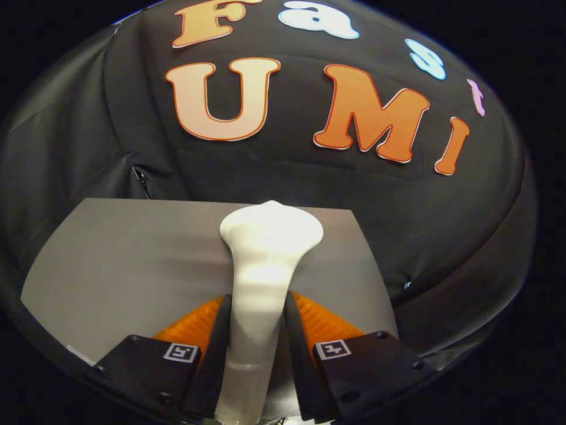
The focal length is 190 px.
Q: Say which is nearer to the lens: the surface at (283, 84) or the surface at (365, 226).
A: surface at (283, 84)
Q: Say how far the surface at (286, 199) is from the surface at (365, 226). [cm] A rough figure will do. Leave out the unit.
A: 35
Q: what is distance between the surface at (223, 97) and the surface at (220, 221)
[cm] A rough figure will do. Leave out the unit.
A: 50
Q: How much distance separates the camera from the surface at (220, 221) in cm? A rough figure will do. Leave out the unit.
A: 24
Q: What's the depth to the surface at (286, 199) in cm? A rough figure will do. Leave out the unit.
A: 73
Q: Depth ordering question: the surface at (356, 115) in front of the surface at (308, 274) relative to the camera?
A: No.
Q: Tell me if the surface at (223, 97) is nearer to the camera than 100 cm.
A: Yes.
